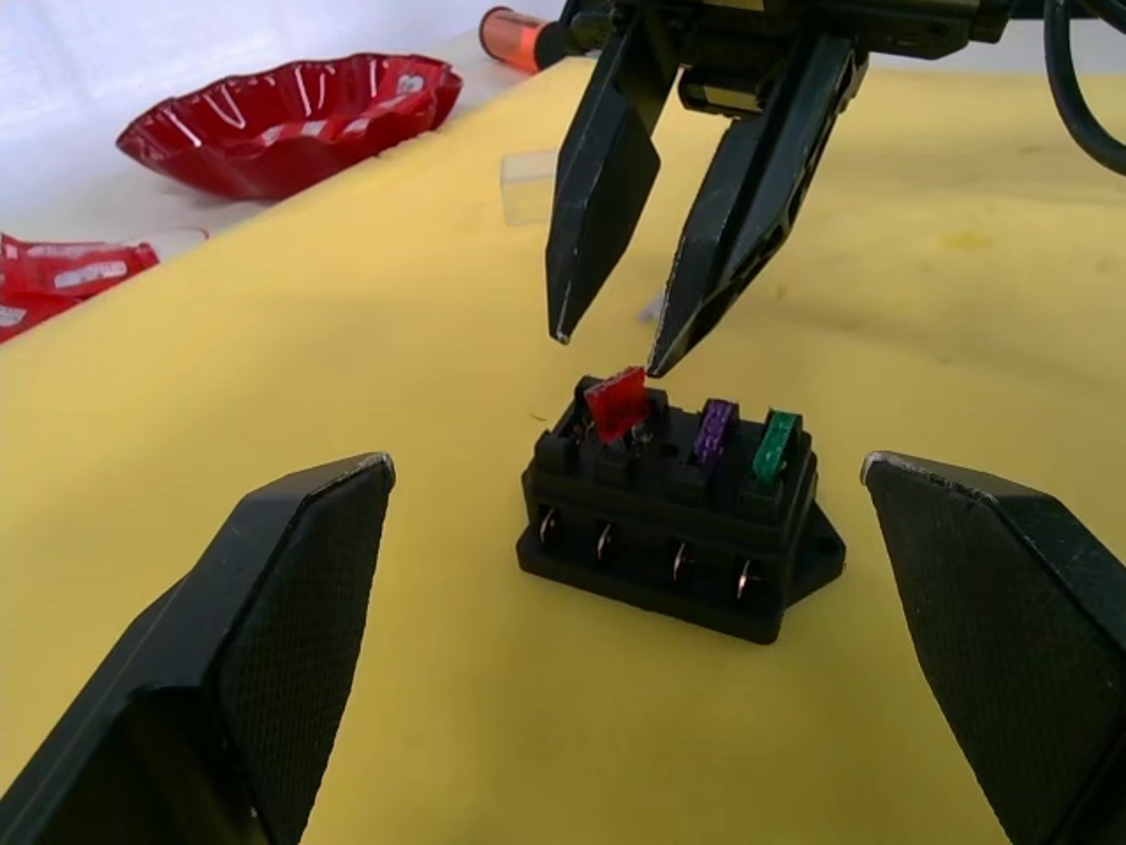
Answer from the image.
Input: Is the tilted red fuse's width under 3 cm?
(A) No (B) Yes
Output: B
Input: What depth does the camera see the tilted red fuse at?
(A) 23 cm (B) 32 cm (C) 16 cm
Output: C
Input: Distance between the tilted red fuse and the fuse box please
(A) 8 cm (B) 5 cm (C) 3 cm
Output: C
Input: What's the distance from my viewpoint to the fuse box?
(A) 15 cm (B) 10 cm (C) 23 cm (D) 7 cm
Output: A
